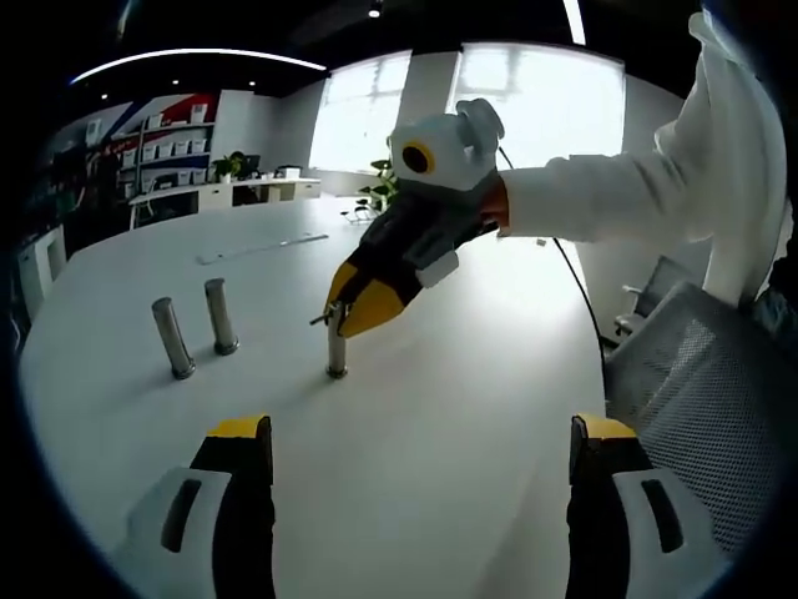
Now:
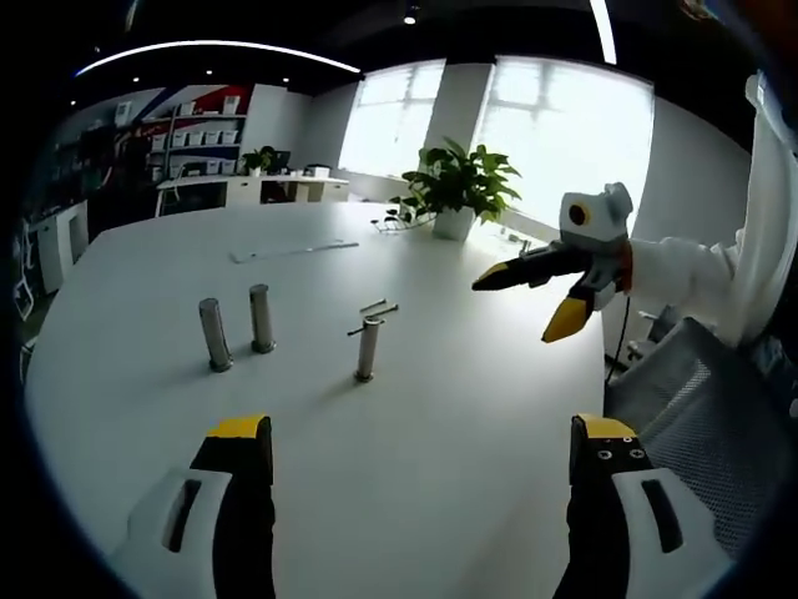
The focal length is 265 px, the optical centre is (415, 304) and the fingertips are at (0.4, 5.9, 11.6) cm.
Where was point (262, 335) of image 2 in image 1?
[223, 334]
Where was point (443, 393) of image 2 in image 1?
[425, 382]
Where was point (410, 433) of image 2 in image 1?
[393, 430]
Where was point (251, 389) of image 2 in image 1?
[218, 393]
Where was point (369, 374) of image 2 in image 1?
[343, 369]
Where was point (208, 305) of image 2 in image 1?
[162, 305]
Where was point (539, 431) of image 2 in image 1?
[535, 414]
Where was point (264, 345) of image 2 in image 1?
[226, 345]
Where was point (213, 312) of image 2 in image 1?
[167, 312]
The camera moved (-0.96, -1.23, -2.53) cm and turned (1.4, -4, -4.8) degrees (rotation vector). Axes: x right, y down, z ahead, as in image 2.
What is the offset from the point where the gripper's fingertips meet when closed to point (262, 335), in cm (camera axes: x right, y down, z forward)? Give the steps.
Same point in image 1: (223, 334)
Lens distortion: too large to triangulate
Estimated depth ≈ 21.9 cm
Right of the camera ≈ -14.5 cm
Down from the camera ≈ 2.9 cm
Offset = (right, down, depth) − fingertips = (-14.5, 2.9, 21.9) − (0.4, 5.9, 11.6) = (-14.9, -3.0, 10.3) cm
Would the fingertips close on that exact spot? no
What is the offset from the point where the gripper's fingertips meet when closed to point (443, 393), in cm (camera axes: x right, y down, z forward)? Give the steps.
Same point in image 1: (425, 382)
Lens distortion: small
With the camera's turn undone = (425, 382) rotated by (-1.4, 4, 4.8) degrees = (437, 391)
Shift in x = 437 − 443 = -6 px, too small to triangulate
Estimated depth ≈ 24.0 cm
Right of the camera ≈ 2.6 cm
Down from the camera ≈ 8.4 cm
Offset = (right, down, depth) − fingertips = (2.6, 8.4, 24.0) − (0.4, 5.9, 11.6) = (2.2, 2.5, 12.4) cm
Would the fingertips close on that exact spot? no
